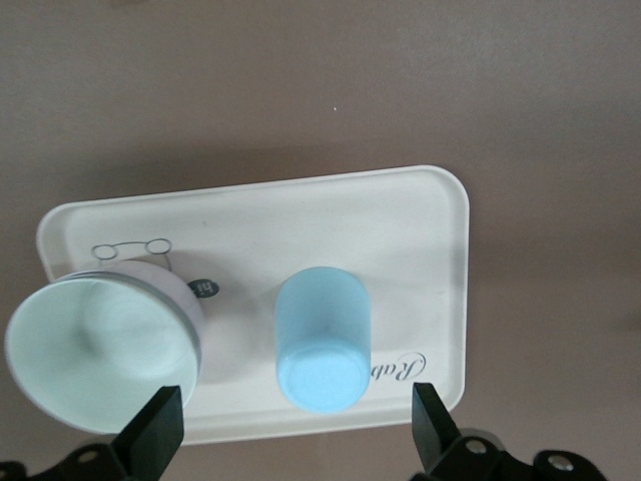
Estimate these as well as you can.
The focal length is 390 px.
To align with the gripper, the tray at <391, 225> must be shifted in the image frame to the left.
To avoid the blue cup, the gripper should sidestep left.
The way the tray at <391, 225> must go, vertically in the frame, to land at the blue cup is down.
